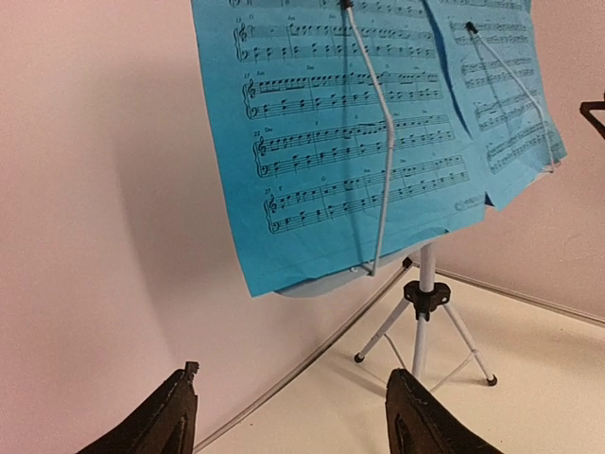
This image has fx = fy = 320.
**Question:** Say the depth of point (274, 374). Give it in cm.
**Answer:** roughly 62.1 cm

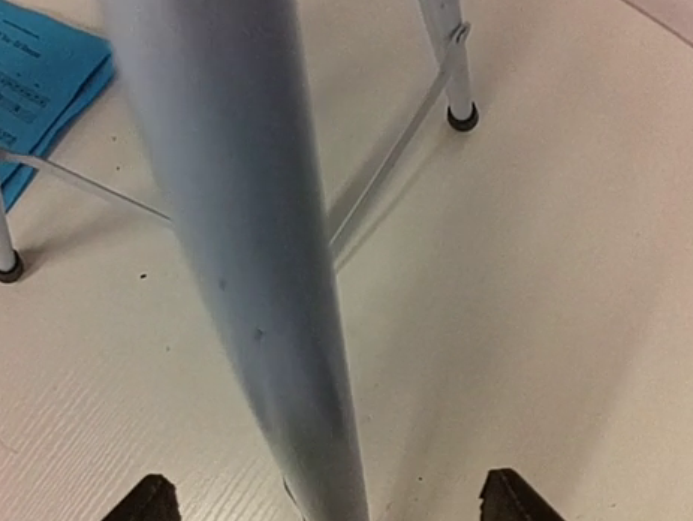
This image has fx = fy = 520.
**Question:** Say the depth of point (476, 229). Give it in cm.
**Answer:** roughly 29.7 cm

